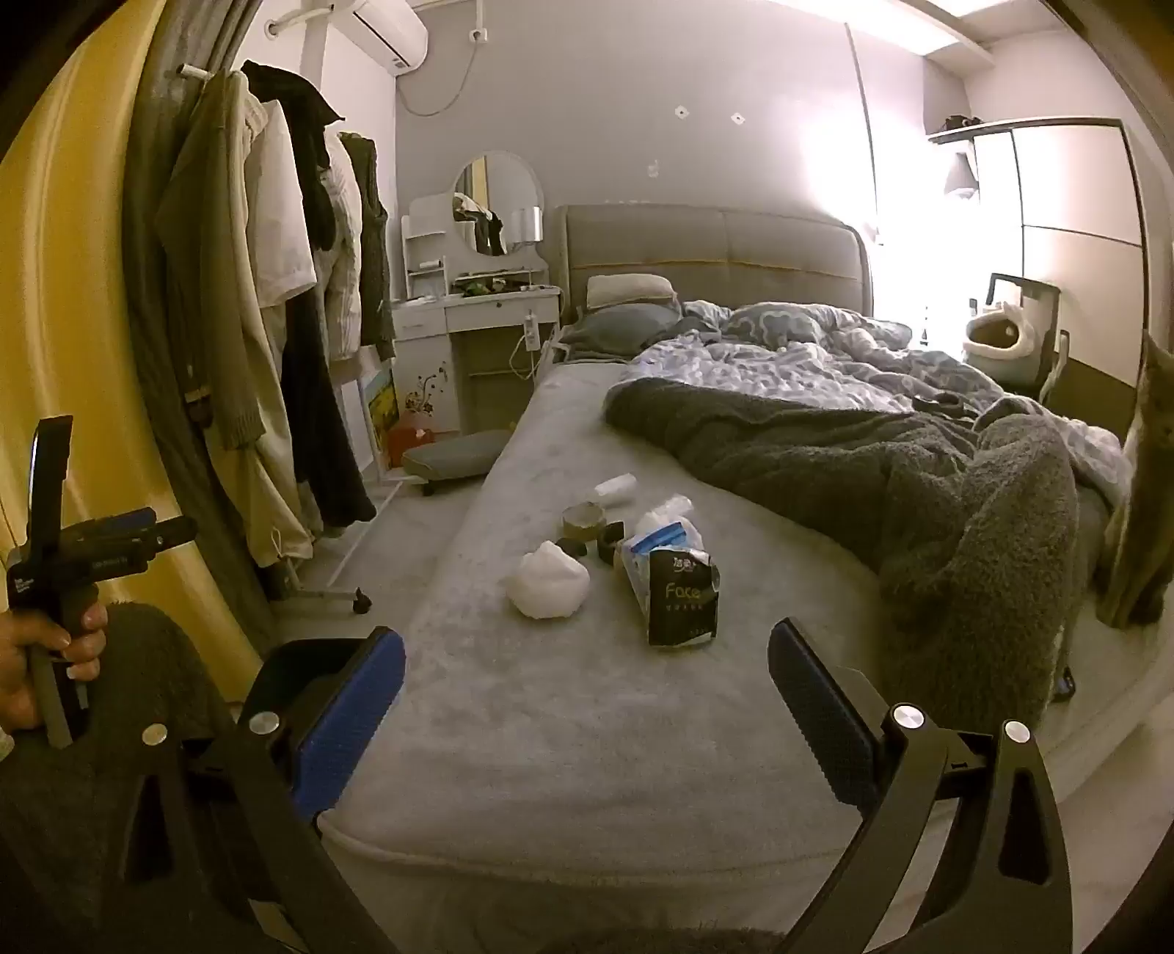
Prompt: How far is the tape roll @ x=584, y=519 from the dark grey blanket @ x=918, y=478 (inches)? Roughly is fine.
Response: Roughly 13 in

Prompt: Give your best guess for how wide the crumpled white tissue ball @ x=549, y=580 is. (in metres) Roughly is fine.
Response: Roughly 0.06 m

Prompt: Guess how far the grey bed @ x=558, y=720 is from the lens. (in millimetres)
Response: Roughly 272 mm

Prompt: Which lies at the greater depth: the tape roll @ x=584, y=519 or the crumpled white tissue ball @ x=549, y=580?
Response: The tape roll

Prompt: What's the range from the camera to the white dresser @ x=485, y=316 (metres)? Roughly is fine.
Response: Roughly 1.75 m

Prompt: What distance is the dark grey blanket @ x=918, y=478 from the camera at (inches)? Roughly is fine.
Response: Roughly 12 in

